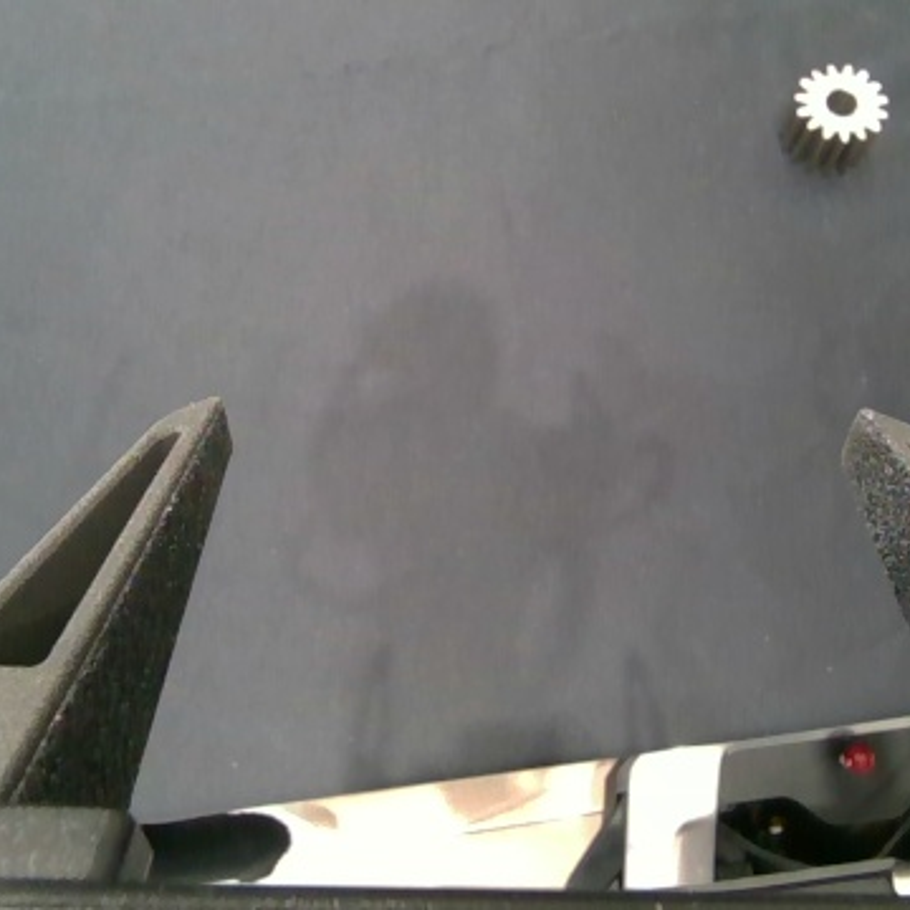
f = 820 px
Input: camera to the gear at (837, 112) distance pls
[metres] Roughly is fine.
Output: 0.39 m
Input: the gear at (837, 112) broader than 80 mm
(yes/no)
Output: no
